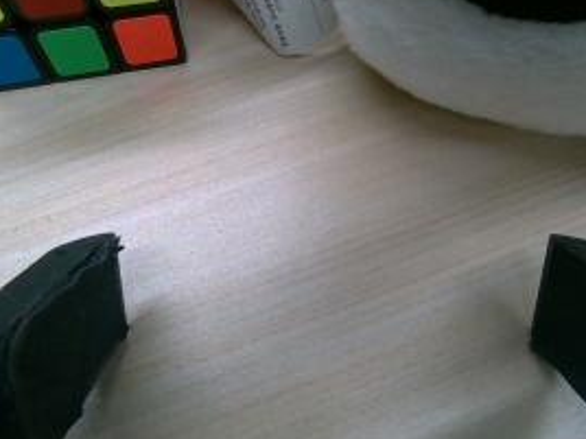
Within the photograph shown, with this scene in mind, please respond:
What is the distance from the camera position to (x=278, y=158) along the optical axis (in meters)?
0.121

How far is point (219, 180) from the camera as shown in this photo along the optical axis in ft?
0.387

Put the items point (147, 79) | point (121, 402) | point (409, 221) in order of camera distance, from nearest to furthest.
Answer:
1. point (121, 402)
2. point (409, 221)
3. point (147, 79)

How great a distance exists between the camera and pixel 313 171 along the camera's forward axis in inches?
4.70

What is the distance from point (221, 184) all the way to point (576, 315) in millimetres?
79

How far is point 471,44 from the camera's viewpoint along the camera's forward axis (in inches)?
3.25

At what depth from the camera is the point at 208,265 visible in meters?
0.107

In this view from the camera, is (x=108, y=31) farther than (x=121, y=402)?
Yes

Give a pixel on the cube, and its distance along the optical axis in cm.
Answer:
(49, 22), 11.6 cm

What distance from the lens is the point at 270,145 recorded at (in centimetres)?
12.3

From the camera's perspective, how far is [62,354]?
0.222 ft

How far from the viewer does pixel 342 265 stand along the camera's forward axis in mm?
107

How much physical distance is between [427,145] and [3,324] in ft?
0.333

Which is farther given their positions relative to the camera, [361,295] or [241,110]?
[241,110]

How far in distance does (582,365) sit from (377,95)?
0.274ft

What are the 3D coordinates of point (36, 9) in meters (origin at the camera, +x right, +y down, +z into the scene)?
(-0.061, -0.050, 0.112)

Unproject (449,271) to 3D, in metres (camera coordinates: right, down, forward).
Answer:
(0.035, 0.012, 0.107)
